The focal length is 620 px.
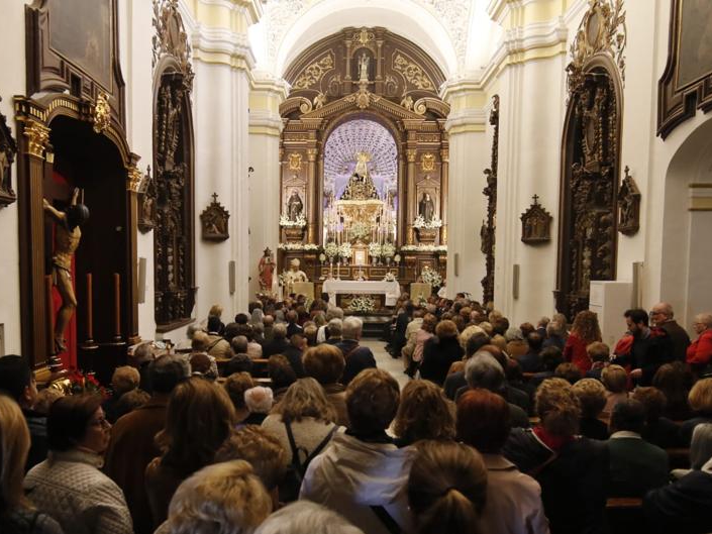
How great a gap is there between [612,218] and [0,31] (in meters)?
8.97

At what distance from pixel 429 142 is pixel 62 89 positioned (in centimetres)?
2084

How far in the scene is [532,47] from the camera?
13.5 meters

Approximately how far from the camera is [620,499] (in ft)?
11.0

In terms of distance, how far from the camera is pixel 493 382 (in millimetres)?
3999

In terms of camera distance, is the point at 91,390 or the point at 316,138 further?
the point at 316,138

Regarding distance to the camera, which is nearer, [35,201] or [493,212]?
[35,201]

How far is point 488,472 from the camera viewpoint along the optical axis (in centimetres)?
245

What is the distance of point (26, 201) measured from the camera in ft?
18.0

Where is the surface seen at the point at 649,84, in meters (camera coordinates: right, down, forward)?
(4.15, -2.59, 9.03)

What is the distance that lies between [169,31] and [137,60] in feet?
7.98

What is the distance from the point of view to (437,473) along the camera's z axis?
6.66 feet

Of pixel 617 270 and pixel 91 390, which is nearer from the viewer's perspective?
pixel 91 390

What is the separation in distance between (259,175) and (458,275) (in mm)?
7693

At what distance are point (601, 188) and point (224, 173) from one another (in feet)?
25.3

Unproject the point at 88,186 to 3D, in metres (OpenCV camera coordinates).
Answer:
(-3.59, -1.08, 8.06)

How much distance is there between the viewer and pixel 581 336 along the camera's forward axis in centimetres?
700

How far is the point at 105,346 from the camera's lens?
809 centimetres

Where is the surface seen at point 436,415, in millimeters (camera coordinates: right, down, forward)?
(362, 671, 2816)

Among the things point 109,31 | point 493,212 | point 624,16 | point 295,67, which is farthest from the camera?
point 295,67

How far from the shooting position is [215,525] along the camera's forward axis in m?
1.66

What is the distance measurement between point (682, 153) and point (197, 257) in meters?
9.08

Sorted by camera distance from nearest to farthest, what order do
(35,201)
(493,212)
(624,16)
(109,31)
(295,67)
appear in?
(35,201) < (109,31) < (624,16) < (493,212) < (295,67)
